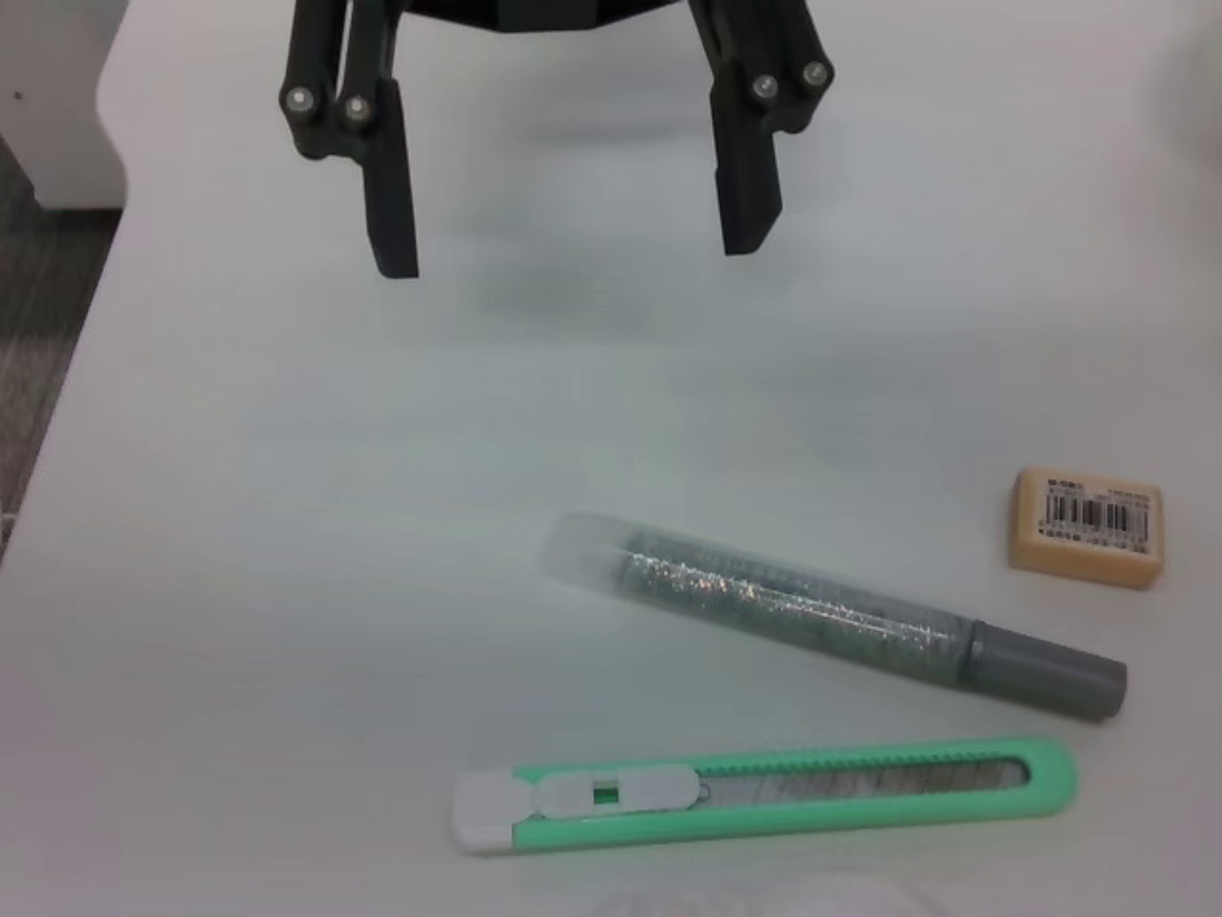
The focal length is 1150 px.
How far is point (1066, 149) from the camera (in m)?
0.353
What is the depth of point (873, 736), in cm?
25.3
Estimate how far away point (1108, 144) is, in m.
0.354
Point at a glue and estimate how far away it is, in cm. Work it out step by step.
Position in the image: (821, 616)
Opposite edges: (552, 537), (1123, 700)
Apparent size = √((1123 − 552)² + (700 − 537)²) = 594 px
True size ≈ 13.2 cm
Distance from the camera = focal length × true size ÷ apparent size = 1150 × 13.2 ÷ 594 = 25.6 cm
